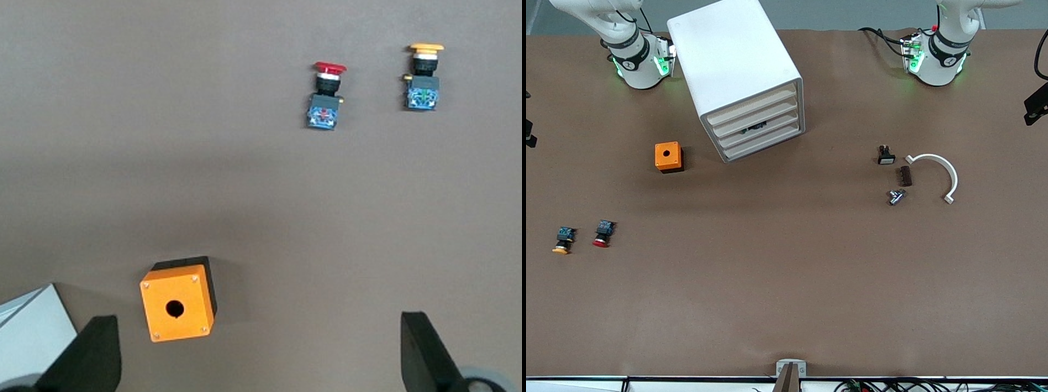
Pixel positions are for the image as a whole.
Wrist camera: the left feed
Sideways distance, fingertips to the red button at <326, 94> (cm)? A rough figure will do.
right 6 centimetres

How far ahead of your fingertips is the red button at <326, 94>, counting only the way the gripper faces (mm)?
roughly 417 millimetres

